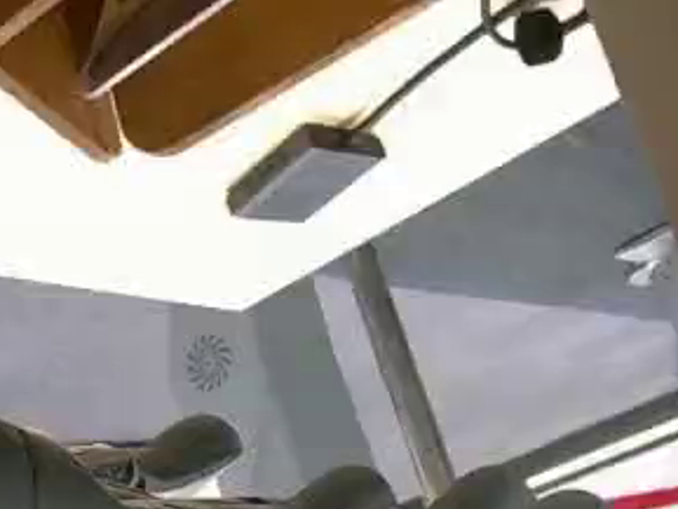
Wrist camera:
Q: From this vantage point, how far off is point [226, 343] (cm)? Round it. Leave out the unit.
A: 157
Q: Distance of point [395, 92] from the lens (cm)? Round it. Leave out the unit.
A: 47
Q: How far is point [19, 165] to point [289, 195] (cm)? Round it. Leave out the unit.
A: 14
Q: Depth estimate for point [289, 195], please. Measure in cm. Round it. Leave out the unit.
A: 51
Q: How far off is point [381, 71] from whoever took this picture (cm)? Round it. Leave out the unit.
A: 45
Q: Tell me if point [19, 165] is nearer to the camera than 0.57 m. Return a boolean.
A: true
